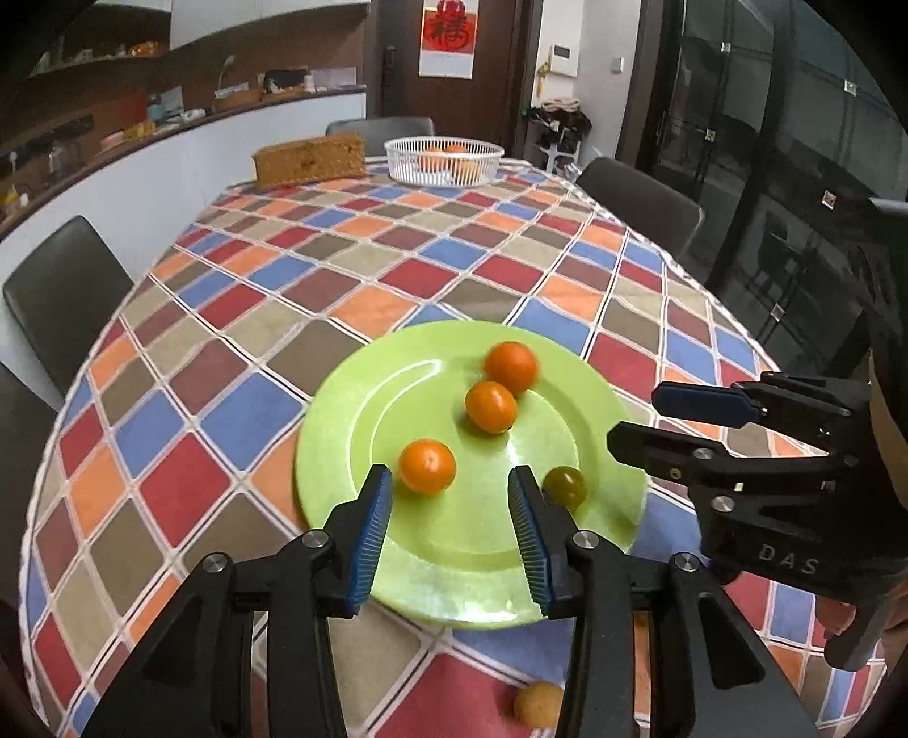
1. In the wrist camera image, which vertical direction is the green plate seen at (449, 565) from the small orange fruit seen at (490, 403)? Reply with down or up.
down
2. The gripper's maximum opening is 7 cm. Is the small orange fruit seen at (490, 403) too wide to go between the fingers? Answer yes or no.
no
